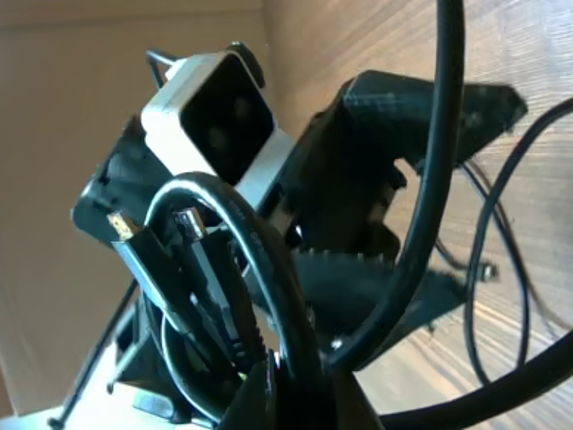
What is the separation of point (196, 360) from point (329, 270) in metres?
0.051

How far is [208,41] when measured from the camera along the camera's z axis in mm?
877

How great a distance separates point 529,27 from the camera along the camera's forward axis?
0.983ft

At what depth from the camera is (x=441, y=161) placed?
12.9cm

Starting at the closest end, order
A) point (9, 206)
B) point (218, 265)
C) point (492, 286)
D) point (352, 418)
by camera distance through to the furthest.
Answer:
point (352, 418) < point (218, 265) < point (492, 286) < point (9, 206)

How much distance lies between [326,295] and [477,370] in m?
0.347

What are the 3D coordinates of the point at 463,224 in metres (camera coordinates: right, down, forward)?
(0.158, 0.008, 0.419)

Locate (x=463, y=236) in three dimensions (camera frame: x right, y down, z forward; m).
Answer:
(0.159, 0.019, 0.423)

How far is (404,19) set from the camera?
0.438 meters

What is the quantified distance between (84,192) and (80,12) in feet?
2.260

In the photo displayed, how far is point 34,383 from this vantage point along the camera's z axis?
36.25 inches

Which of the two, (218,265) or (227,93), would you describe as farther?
(227,93)

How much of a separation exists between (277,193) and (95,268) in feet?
2.575

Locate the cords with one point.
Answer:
(208, 265)

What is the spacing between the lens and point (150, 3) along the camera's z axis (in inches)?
33.12

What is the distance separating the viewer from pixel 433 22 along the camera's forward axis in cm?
39.7

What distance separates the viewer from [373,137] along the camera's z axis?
0.231 m

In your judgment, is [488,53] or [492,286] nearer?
[488,53]
